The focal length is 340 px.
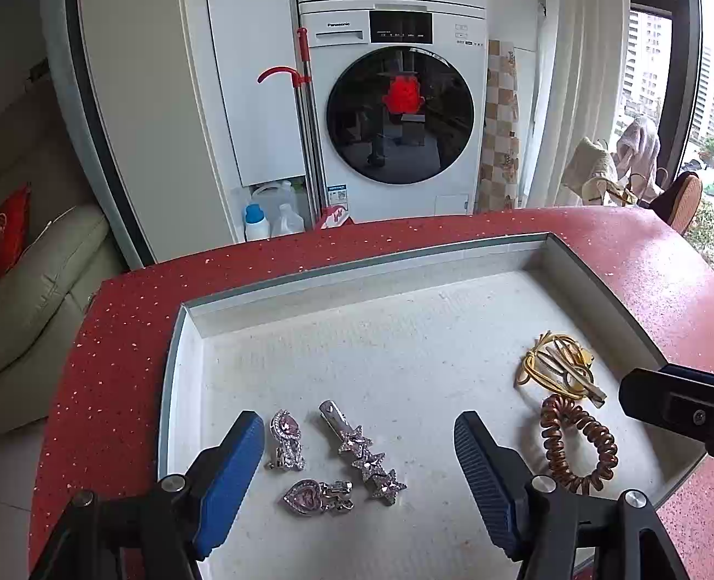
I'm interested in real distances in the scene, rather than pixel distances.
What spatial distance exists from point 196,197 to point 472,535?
0.887m

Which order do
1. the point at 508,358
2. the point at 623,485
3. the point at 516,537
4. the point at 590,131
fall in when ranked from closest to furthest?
the point at 516,537 < the point at 623,485 < the point at 508,358 < the point at 590,131

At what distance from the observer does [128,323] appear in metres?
0.256

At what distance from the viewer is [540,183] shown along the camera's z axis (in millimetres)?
1094

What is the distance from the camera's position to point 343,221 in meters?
1.096

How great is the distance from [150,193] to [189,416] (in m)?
0.792

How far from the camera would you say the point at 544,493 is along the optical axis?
2.44 inches

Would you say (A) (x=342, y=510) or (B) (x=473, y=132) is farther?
(B) (x=473, y=132)

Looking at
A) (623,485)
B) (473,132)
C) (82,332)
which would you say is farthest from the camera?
(473,132)

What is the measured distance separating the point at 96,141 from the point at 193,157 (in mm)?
289

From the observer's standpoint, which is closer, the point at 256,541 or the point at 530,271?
the point at 256,541

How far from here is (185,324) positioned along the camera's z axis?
0.201 metres

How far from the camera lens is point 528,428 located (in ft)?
0.524

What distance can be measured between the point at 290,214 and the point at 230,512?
1081mm

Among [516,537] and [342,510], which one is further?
[342,510]

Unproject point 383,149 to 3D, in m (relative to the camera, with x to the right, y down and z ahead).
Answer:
(0.089, -0.480, 1.073)

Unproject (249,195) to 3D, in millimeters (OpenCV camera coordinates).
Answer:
(-378, -342, 1130)

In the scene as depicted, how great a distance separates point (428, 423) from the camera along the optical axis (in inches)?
6.71

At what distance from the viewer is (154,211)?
774mm

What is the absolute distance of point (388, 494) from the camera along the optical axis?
5.45 inches

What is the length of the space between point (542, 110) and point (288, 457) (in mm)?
1579

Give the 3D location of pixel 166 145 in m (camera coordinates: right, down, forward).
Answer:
(-0.456, -0.363, 0.670)
